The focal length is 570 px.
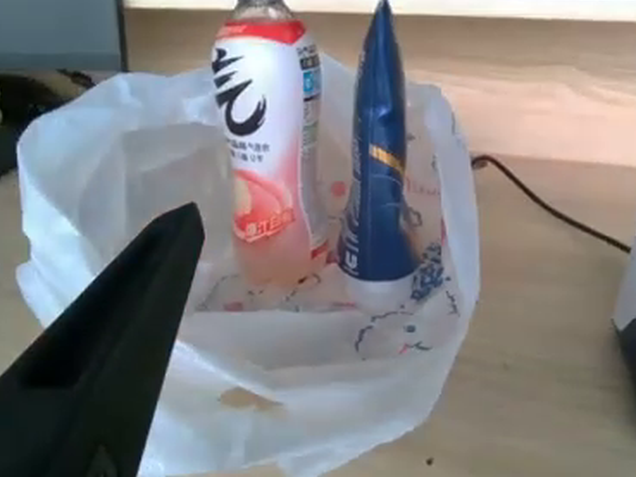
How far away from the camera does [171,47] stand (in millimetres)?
712

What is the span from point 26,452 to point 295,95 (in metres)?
0.290

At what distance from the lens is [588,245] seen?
43.5 centimetres

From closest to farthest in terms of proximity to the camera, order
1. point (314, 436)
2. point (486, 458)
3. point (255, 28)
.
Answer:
point (314, 436) < point (486, 458) < point (255, 28)

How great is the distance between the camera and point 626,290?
308 millimetres

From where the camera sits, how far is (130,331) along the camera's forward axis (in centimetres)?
8.7

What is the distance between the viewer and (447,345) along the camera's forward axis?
0.829 feet

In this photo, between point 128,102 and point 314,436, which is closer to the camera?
point 314,436

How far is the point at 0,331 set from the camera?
382 mm

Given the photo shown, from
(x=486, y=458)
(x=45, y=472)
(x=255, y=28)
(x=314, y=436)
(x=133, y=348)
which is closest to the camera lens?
(x=45, y=472)

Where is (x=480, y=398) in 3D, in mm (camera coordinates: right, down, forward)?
(88, 87, 296)

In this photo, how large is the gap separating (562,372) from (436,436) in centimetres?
8.9

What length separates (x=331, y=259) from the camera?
42.1 cm

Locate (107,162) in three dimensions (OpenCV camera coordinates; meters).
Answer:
(-0.114, -0.041, 0.325)

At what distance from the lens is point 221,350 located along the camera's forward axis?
0.980 feet

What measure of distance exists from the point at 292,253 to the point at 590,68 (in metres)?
0.391

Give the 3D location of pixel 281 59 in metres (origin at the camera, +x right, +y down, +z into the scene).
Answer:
(-0.019, -0.101, 0.324)

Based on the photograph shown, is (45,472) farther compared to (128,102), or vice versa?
(128,102)

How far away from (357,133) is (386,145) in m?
0.018

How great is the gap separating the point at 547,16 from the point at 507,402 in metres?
0.334

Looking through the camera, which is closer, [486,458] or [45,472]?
[45,472]

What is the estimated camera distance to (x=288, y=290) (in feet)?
1.270

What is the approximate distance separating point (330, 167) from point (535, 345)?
0.714 feet
